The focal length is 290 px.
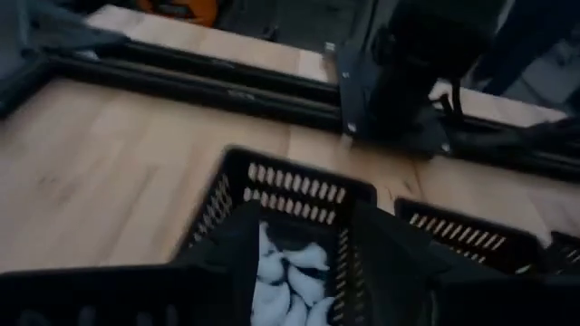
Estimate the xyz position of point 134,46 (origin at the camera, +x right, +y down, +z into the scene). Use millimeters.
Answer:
(-182, -138, 336)

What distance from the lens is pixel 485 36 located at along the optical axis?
23.7cm

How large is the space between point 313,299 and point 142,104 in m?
0.25

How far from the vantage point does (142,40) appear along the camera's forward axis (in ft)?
1.25

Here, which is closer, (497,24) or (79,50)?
(497,24)

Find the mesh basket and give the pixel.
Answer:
[299, 185]

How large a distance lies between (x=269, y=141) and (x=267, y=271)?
0.461 ft

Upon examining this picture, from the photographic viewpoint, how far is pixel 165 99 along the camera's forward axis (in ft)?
1.03

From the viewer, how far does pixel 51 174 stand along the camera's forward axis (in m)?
0.23

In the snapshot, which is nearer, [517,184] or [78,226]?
[78,226]

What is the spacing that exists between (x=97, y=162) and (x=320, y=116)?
0.21 metres

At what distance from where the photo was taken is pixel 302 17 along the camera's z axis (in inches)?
90.65

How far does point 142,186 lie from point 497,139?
369 mm

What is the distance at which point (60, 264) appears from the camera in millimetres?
187

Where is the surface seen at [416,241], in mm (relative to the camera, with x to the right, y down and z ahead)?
(32, 20, 76)

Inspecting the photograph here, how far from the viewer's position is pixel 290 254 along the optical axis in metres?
0.21

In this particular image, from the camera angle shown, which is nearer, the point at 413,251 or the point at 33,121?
the point at 413,251

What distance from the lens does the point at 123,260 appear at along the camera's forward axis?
0.20 meters
